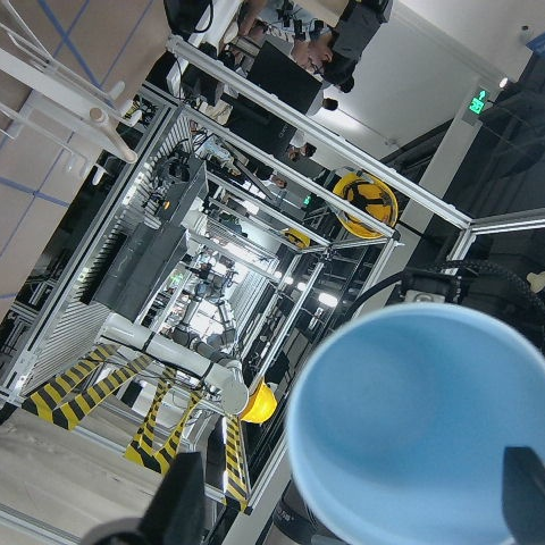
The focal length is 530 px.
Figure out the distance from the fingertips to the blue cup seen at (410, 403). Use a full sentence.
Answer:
The distance from the fingertips to the blue cup seen at (410, 403) is 108 millimetres.
